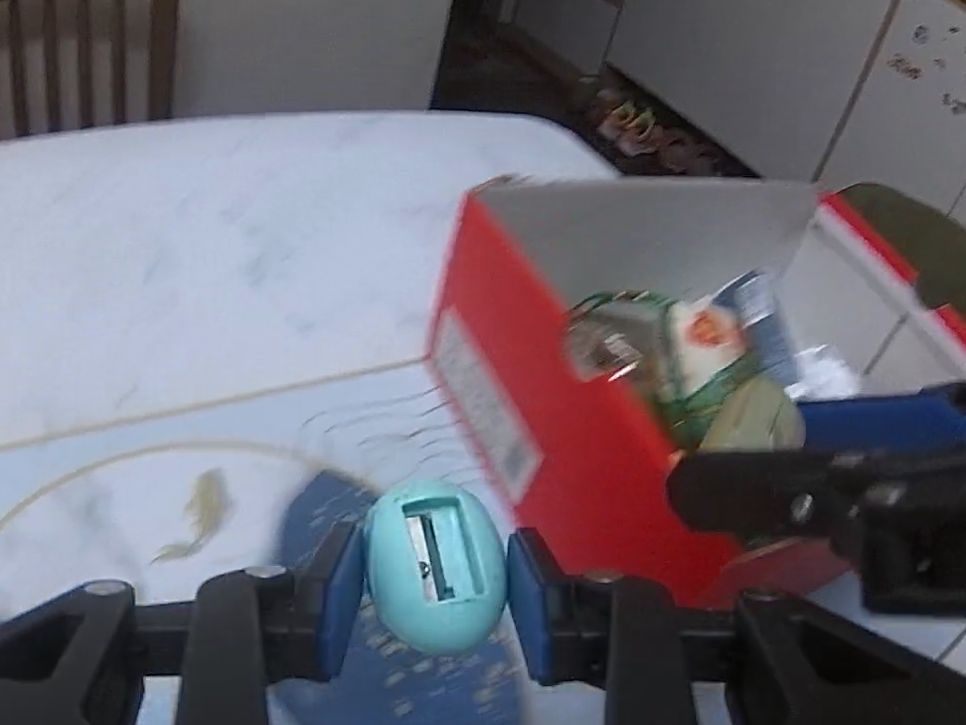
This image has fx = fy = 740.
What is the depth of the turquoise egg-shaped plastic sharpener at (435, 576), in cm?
15.6
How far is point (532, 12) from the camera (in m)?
2.85
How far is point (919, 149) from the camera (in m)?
1.58
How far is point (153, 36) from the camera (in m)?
0.94
